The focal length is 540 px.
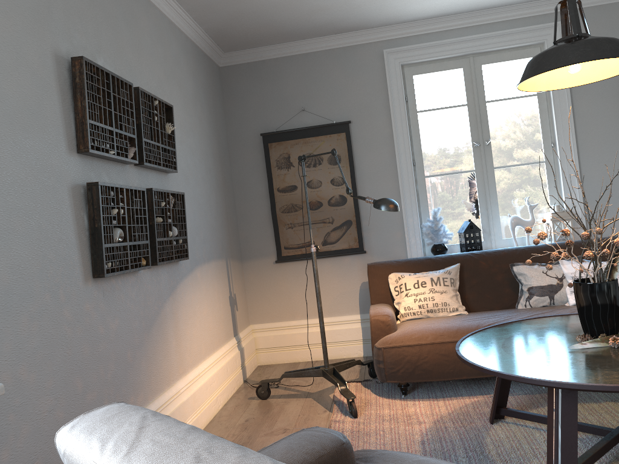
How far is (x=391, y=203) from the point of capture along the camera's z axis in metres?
3.06

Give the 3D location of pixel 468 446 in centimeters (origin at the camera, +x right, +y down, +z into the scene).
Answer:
(75, 102, 252)

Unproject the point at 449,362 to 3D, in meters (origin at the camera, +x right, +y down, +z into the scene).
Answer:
(0.83, 0.80, 3.19)

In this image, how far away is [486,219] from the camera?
4.49 metres

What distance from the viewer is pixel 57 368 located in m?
2.00

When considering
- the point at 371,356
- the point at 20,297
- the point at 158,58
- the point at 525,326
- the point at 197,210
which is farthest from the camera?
the point at 371,356

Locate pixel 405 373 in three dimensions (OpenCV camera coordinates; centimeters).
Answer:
(58, 88, 324)

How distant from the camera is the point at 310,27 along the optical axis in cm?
430

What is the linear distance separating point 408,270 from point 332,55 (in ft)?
6.53

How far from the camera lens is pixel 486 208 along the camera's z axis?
14.7ft

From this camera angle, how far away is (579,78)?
8.41 feet

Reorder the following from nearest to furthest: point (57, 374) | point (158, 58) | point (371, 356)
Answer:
point (57, 374) < point (158, 58) < point (371, 356)

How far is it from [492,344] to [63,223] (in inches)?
77.7

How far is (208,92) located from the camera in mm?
4319

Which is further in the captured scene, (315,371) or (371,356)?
(371,356)

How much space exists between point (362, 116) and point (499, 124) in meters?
1.14

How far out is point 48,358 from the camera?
77.0 inches

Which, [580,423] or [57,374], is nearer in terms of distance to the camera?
[57,374]

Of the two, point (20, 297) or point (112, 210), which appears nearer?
point (20, 297)

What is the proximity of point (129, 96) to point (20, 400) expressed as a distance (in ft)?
5.05

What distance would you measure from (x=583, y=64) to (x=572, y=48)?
0.20 meters

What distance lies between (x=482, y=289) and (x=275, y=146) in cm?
207

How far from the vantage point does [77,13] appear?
244 centimetres
